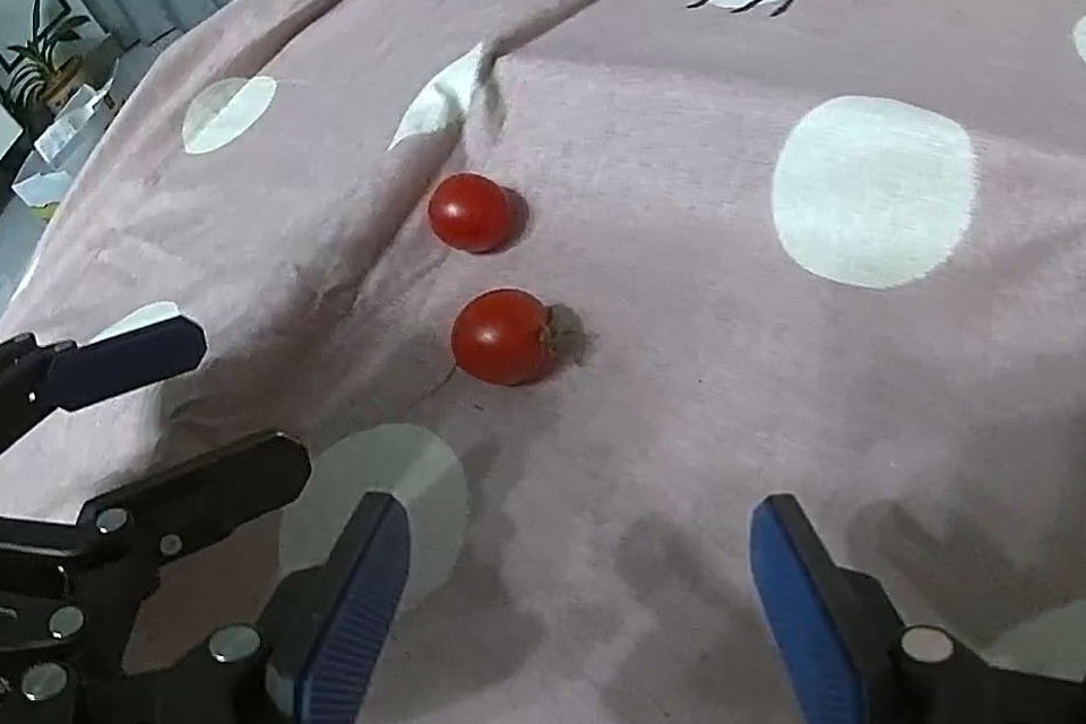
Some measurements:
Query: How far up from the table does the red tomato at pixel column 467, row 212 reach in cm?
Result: Its top is 2.1 cm up.
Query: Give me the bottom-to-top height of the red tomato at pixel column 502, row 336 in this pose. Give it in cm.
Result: I'd say 2.2 cm.
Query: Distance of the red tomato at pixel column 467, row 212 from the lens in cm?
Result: Roughly 24.5 cm from the viewpoint.
